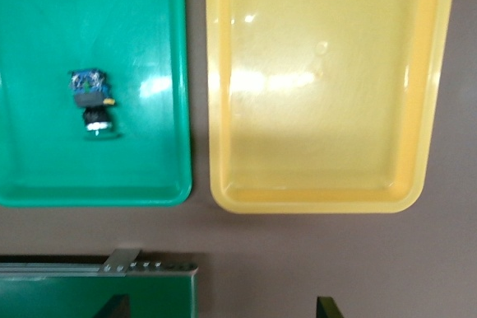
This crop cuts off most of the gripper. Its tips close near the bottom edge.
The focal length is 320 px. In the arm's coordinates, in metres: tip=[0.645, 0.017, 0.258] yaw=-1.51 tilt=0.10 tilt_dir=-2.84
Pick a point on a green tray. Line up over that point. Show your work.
Green tray: pixel (31, 183)
Where the gripper would land: (232, 196)
Offset right in the image ≈ -0.258 m
Offset up in the image ≈ 0.017 m
Image right, in the arm's axes = (cos(yaw), sin(yaw)) = (cos(-1.51), sin(-1.51)) = (0.061, -0.998)
Image up, in the arm's axes = (-sin(yaw), cos(yaw)) = (0.998, 0.061)
Move = offset right × image right + offset up × image up = -0.258 × (0.061, -0.998) + 0.017 × (0.998, 0.061) = (0.001, 0.259) m
New position = tip + move = (0.645, 0.017) + (0.001, 0.259) = (0.646, 0.276) m
Distance to move = √(0.001² + 0.259²) = 0.259 m
Lined up already (within 0.02 m)? 0.259 ≥ 0.02, so no
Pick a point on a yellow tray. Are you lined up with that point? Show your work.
Yellow tray: pixel (319, 196)
Where the gripper would land: (232, 196)
Offset right in the image ≈ 0.112 m
Offset up in the image ≈ -0.004 m
Image right, in the arm's axes = (cos(yaw), sin(yaw)) = (cos(-1.51), sin(-1.51)) = (0.061, -0.998)
Image up, in the arm's axes = (-sin(yaw), cos(yaw)) = (0.998, 0.061)
Move = offset right × image right + offset up × image up = 0.112 × (0.061, -0.998) + (-0.004) × (0.998, 0.061) = (0.003, -0.112) m
New position = tip + move = (0.645, 0.017) + (0.003, -0.112) = (0.648, -0.095) m
Distance to move = √(0.003² + (-0.112)²) = 0.112 m
Lined up (within 0.02 m)? 0.112 ≥ 0.02, so no
